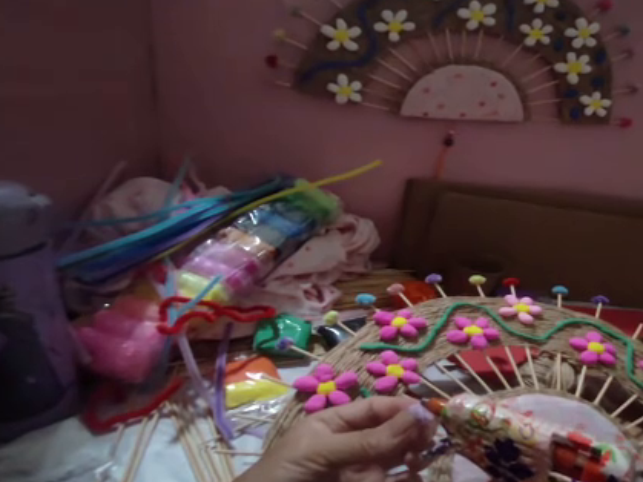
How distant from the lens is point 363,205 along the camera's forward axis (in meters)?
0.633

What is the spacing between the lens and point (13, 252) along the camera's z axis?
31.6 centimetres

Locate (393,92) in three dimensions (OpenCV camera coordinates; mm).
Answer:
(87, -228, 552)

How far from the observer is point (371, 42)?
524 mm

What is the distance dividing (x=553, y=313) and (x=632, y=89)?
38.3cm

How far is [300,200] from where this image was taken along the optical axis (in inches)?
21.97

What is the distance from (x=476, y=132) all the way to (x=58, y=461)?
0.547 metres

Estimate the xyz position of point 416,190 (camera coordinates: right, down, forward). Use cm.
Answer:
(12.6, -8.7, 61.1)

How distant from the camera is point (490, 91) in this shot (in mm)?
527

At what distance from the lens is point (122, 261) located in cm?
42.6

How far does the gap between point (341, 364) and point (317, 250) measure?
8.27 inches

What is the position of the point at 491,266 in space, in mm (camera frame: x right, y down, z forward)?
(218, 43, 580)

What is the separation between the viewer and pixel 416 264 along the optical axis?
24.99 inches

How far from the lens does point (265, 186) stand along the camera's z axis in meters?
0.581

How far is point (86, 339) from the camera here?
415mm

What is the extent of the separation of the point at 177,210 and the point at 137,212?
0.033 m
